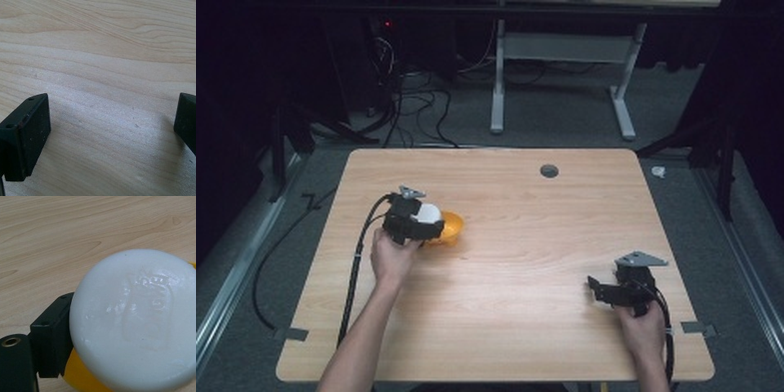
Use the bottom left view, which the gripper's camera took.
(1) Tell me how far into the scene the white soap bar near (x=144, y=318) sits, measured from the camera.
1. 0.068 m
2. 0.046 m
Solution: 1
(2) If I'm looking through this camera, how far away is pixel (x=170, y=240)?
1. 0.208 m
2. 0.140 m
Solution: 1
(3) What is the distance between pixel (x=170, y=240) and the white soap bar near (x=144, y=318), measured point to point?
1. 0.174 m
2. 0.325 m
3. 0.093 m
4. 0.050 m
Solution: 1
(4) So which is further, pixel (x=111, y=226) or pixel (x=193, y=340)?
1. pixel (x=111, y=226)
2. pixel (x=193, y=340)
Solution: 1
